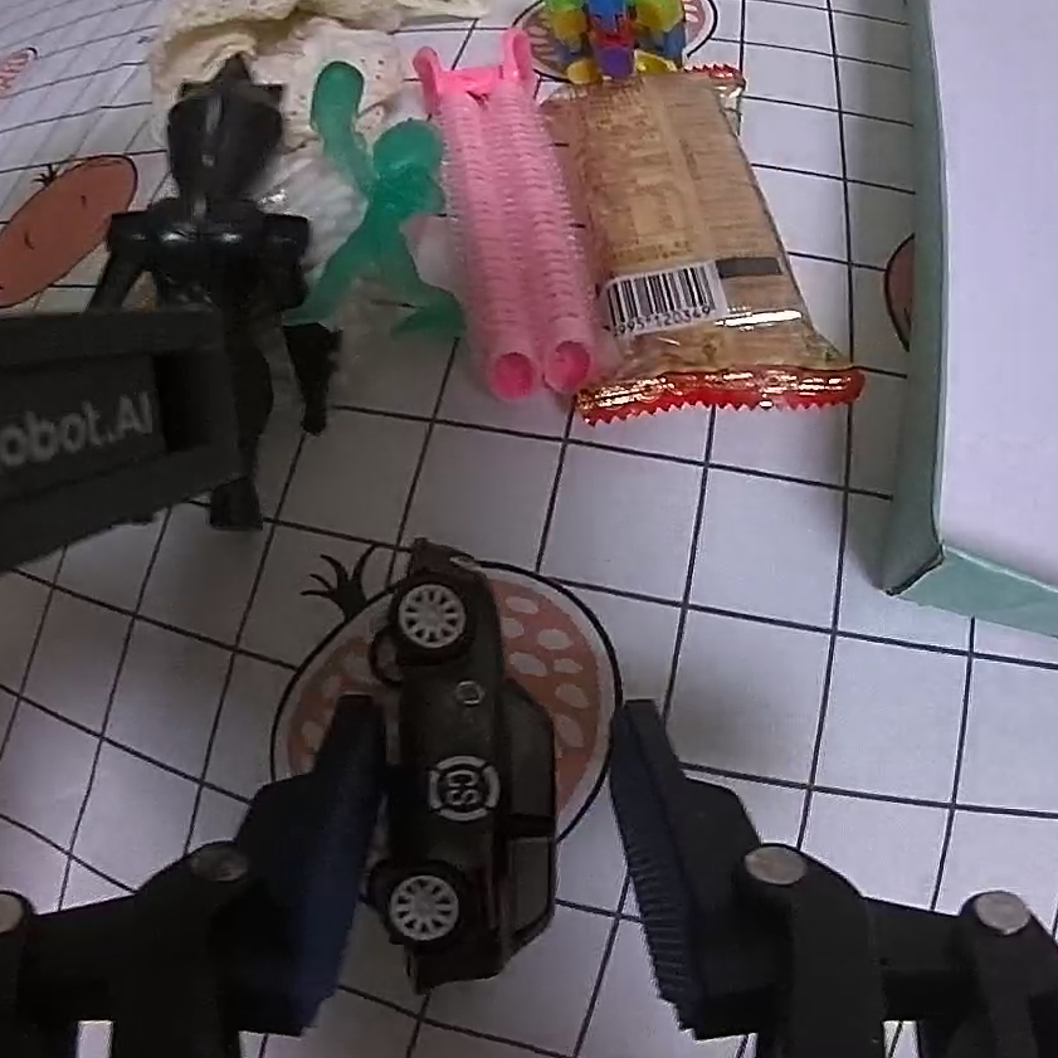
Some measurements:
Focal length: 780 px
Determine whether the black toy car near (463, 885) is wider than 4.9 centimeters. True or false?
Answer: False
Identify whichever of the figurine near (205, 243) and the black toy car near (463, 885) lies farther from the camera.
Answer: figurine
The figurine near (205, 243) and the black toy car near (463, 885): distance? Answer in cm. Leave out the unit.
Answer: 12.3
